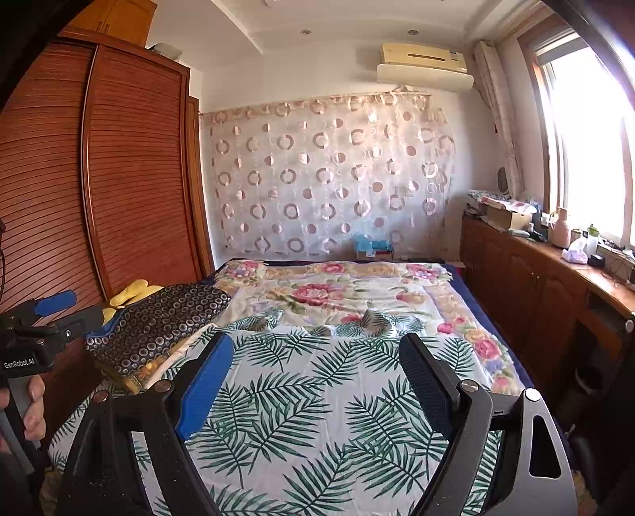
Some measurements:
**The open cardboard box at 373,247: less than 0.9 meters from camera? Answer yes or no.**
no

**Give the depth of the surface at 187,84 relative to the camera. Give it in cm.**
100.8 centimeters

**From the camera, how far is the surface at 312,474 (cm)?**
18.9 centimeters

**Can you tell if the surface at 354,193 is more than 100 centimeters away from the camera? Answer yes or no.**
yes

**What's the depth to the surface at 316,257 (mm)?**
2194 millimeters

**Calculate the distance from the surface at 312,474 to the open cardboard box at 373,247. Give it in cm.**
188.1 centimeters

